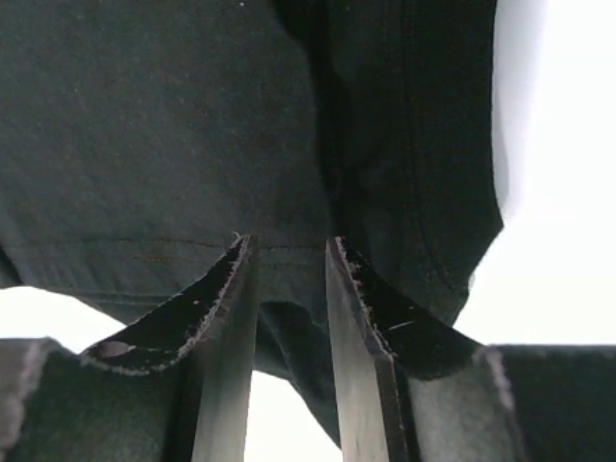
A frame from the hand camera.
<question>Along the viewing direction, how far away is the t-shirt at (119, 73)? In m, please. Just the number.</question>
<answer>0.168</answer>
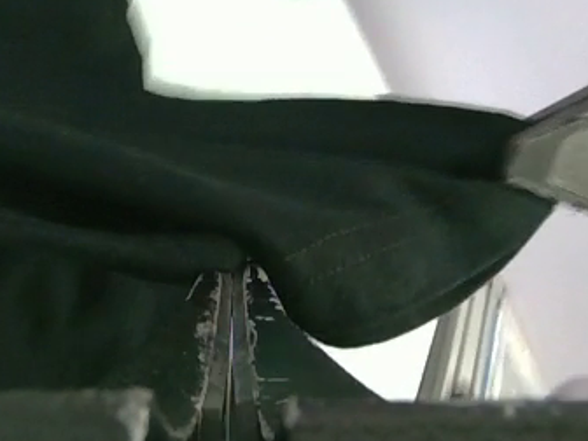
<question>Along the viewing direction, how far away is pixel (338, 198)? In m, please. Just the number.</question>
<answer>0.175</answer>
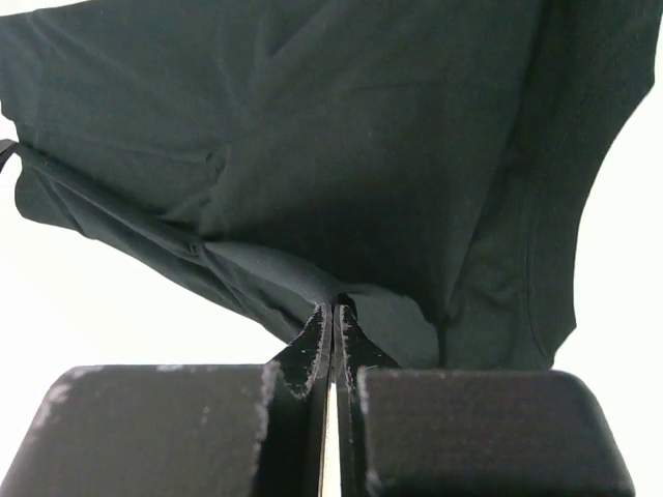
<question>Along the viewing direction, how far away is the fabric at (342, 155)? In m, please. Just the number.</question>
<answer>0.283</answer>
